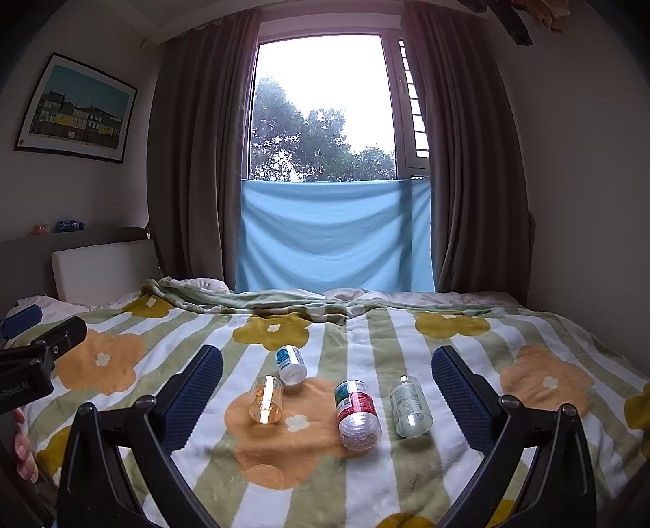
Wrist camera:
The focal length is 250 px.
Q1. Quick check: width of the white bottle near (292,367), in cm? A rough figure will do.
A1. 6

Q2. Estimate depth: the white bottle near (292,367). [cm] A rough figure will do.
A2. 51

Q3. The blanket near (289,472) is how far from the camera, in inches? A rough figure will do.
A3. 11

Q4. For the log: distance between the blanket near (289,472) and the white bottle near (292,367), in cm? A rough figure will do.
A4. 24

